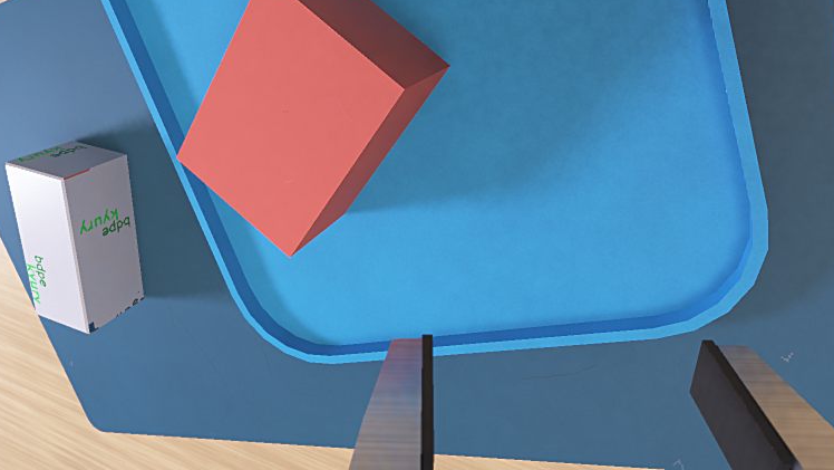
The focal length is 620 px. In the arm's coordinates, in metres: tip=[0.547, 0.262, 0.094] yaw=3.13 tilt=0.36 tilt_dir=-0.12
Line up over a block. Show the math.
Block: at (307, 103)
Spot straight below the gripper: (619, 164)
Offset right in the picture: about -0.080 m
Offset up in the picture: about 0.019 m
Picture right, in the arm's axes = (cos(yaw), sin(yaw)) = (cos(3.13), sin(3.13)) = (-1.000, 0.012)
Picture up, in the arm's axes = (-sin(yaw), cos(yaw)) = (-0.012, -1.000)
Move = offset right * picture right + offset up * picture up = -0.080 * (-1.000, 0.012) + 0.019 * (-0.012, -1.000) = (0.080, -0.020) m
New position = tip + move = (0.547, 0.262) + (0.080, -0.020) = (0.627, 0.242) m
Length of the move = sqrt(0.080^2 + (-0.020)^2) = 0.082 m
Lined up to begin with (within 0.02 m)? 0.082 >= 0.02, so no
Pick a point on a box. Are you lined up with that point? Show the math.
Box: at (77, 232)
Spot straight below the gripper: (619, 164)
Offset right in the picture: about -0.195 m
Offset up in the picture: about -0.044 m
Picture right, in the arm's axes = (cos(yaw), sin(yaw)) = (cos(3.13), sin(3.13)) = (-1.000, 0.012)
Picture up, in the arm's axes = (-sin(yaw), cos(yaw)) = (-0.012, -1.000)
Move = offset right * picture right + offset up * picture up = -0.195 * (-1.000, 0.012) + (-0.044) * (-0.012, -1.000) = (0.196, 0.042) m
New position = tip + move = (0.547, 0.262) + (0.196, 0.042) = (0.743, 0.304) m
Length of the move = sqrt(0.196^2 + 0.042^2) = 0.200 m
Lined up (within 0.02 m)? 0.200 >= 0.02, so no
